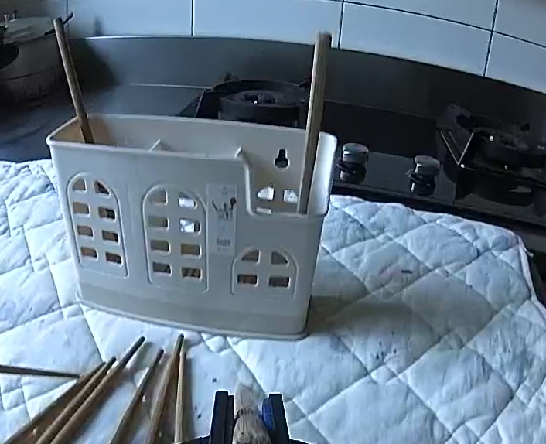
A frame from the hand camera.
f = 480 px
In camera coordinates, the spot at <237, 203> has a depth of 11.7 inches.
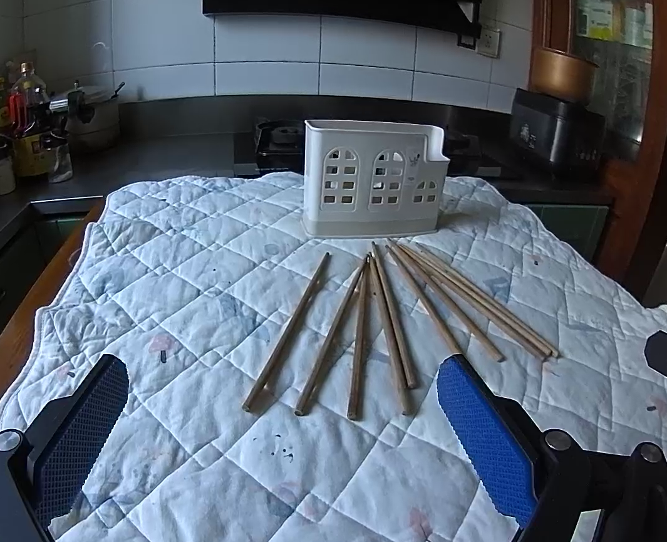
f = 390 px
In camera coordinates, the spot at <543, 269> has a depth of 18.7 inches.
